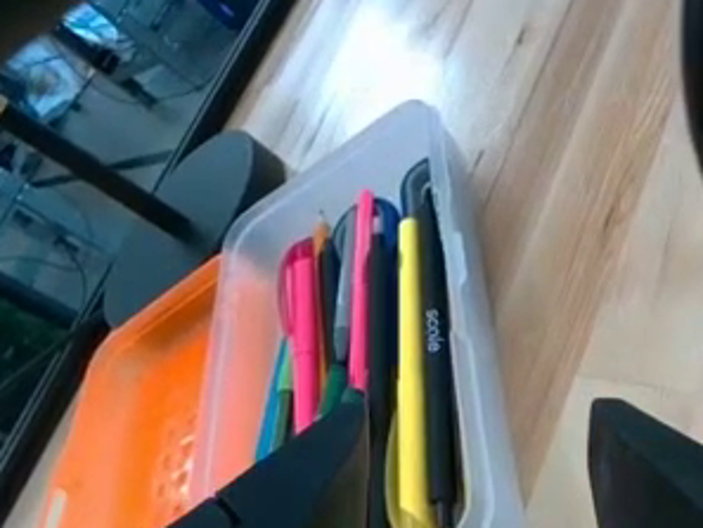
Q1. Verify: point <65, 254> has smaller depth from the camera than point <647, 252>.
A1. No

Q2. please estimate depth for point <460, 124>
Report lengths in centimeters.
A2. ~38.1 cm

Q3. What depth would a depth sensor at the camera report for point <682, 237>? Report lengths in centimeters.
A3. ~24.9 cm

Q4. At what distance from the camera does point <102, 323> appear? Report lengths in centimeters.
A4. ~55.9 cm

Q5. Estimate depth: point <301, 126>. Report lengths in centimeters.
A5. ~51.9 cm

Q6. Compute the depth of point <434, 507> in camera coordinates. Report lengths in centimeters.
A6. ~25.2 cm

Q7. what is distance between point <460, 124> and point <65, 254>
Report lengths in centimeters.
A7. ~314.1 cm

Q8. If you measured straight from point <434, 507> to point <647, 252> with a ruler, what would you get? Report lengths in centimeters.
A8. ~11.3 cm

